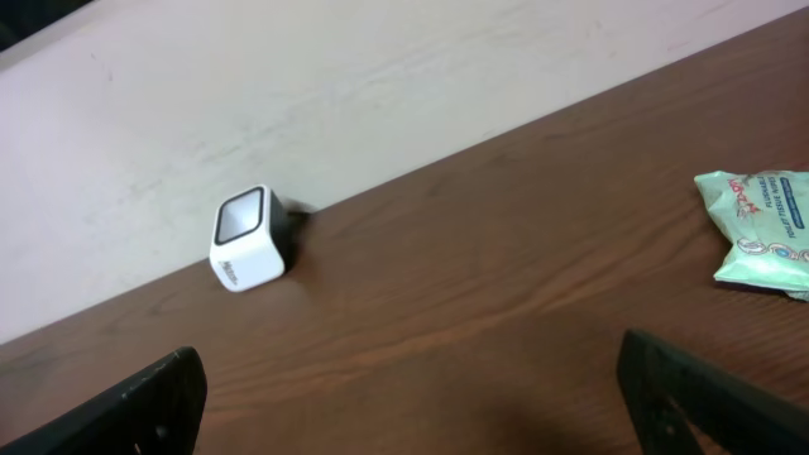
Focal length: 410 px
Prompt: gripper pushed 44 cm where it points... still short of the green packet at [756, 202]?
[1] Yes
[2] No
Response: [2] No

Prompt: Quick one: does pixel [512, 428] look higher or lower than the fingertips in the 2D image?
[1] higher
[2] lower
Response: [2] lower

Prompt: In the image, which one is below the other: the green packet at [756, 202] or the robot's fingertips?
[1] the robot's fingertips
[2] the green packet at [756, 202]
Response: [1] the robot's fingertips

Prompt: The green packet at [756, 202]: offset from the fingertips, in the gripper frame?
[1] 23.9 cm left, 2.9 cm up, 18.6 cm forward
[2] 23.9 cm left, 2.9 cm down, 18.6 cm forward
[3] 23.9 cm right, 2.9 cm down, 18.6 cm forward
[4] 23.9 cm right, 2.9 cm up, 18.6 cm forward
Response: [3] 23.9 cm right, 2.9 cm down, 18.6 cm forward

